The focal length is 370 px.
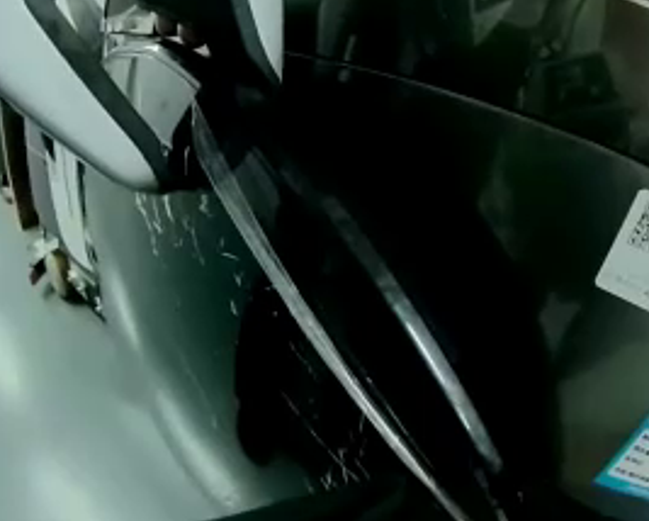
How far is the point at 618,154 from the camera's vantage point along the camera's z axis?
8.4 centimetres

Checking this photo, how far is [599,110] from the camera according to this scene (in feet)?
0.278

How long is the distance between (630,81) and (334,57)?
0.366ft

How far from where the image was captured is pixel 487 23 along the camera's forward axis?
0.101m

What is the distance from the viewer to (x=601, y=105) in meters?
0.084

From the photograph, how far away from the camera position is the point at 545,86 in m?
0.094

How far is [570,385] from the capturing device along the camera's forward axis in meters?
0.114

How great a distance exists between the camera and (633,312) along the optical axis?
0.298ft

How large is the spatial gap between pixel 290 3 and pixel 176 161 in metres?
0.085

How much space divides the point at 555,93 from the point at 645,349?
0.093 metres

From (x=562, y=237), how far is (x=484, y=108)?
0.167 ft

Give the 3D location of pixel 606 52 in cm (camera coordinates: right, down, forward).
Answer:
(7.6, -6.4, 7.8)

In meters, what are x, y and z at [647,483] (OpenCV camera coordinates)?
(0.132, 0.098, 0.099)

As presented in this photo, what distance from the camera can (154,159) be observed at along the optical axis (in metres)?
0.132

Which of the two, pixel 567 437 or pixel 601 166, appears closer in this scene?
pixel 601 166

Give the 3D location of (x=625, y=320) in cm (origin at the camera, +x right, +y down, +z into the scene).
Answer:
(9.9, 1.9, 9.3)

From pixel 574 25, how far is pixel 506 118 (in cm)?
3.6

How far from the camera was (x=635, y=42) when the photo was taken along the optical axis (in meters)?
0.072
